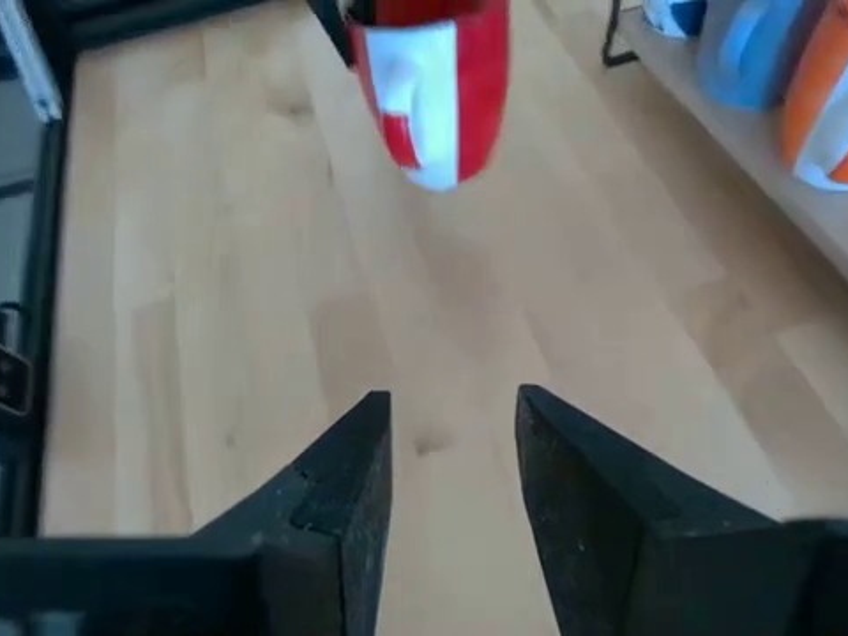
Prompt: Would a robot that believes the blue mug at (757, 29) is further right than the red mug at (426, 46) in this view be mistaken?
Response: no

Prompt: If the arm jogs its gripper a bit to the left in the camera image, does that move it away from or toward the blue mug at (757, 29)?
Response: away from

